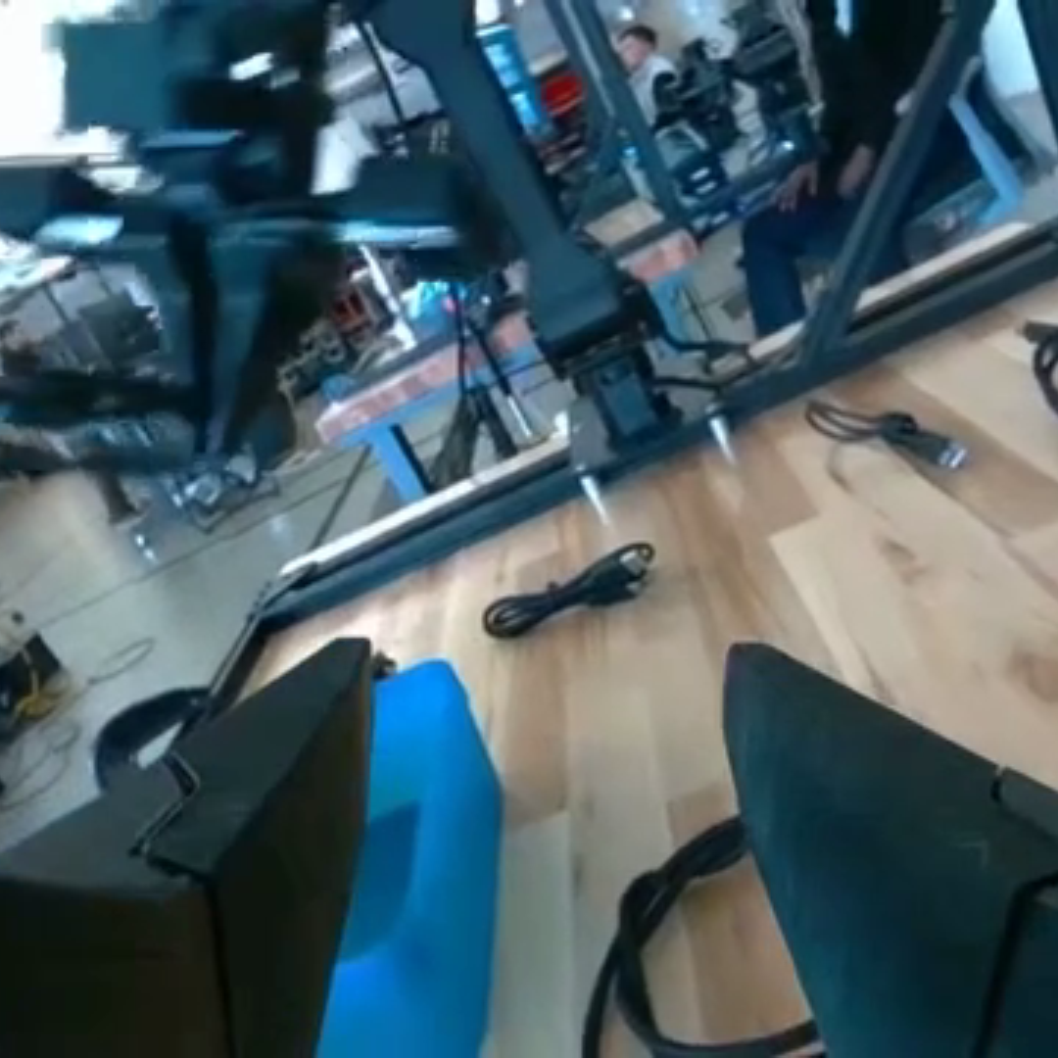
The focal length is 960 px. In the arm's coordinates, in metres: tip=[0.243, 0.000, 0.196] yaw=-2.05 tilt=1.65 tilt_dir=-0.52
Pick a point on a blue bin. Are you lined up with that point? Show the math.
Blue bin: pixel (409, 997)
Spot straight below the gripper: below the picture
Offset right in the picture ≈ -0.107 m
Offset up in the picture ≈ 0.156 m
Picture right, in the arm's axes = (cos(yaw), sin(yaw)) = (cos(-2.05), sin(-2.05)) = (-0.461, -0.887)
Picture up, in the arm's axes = (-sin(yaw), cos(yaw)) = (0.887, -0.461)
Move = offset right · picture right + offset up · picture up = -0.107 · (-0.461, -0.887) + 0.156 · (0.887, -0.461) = (0.188, 0.023) m
New position = tip + move = (0.243, 0.000) + (0.188, 0.023) = (0.431, 0.023) m
Length of the move = √(0.188² + 0.023²) = 0.189 m
Lined up (within 0.02 m)? 0.189 ≥ 0.02, so no
